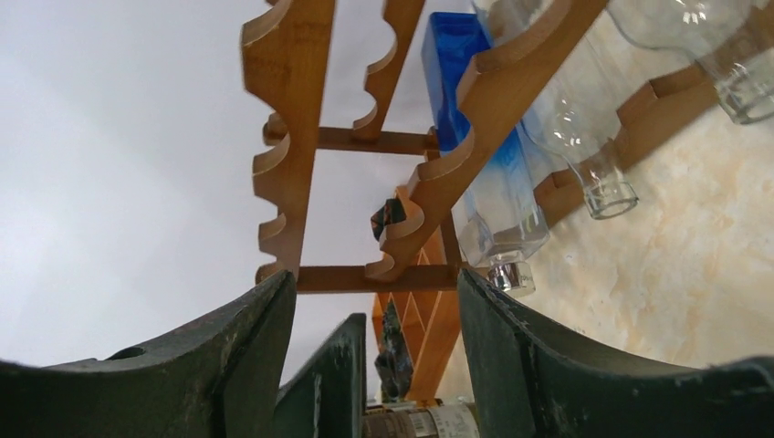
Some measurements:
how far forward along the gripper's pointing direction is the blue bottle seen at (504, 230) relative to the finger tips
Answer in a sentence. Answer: Along the gripper's pointing direction, the blue bottle seen at (504, 230) lies ahead of the fingertips by 11.6 cm.
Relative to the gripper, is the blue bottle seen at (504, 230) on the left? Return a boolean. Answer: False
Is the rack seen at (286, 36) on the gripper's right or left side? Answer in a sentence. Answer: To center on the rack seen at (286, 36), the arm must translate left.
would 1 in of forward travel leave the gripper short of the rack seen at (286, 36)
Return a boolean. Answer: True
